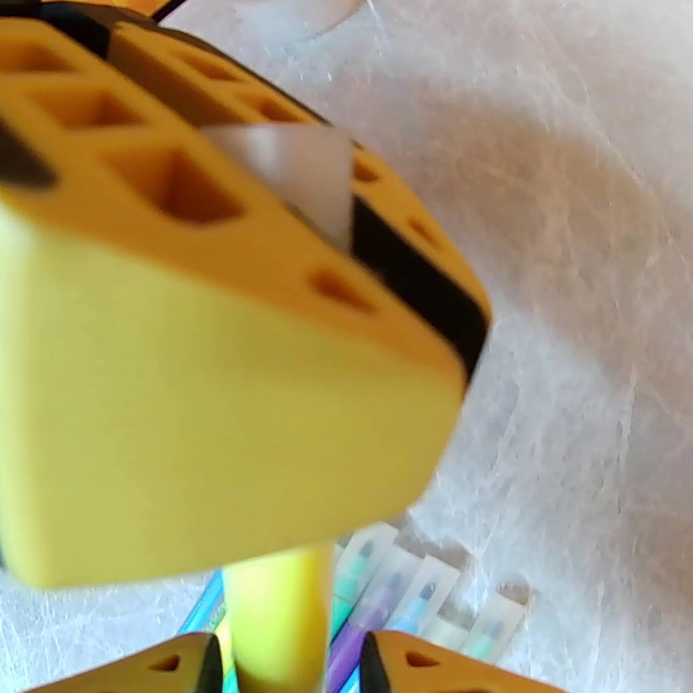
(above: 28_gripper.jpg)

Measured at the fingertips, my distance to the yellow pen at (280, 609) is 0.8 inches.
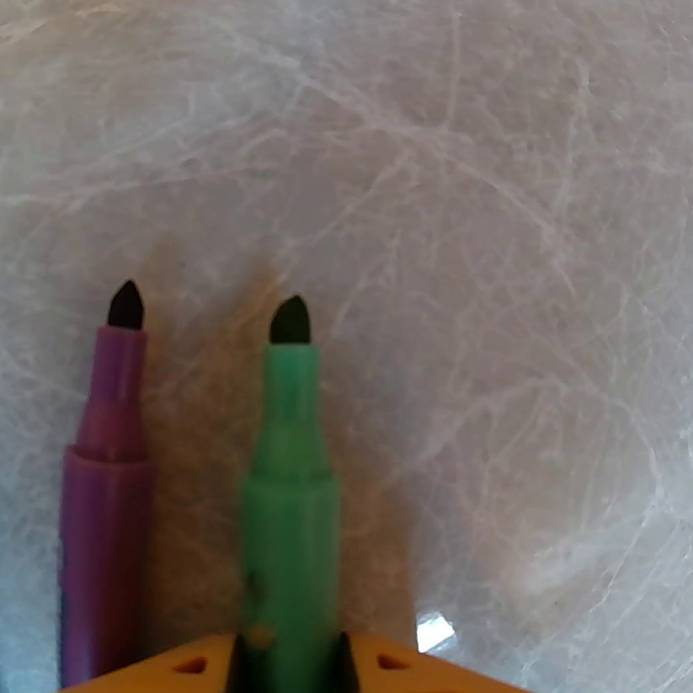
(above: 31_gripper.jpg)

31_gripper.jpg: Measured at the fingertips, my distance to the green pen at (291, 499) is 1.2 inches.
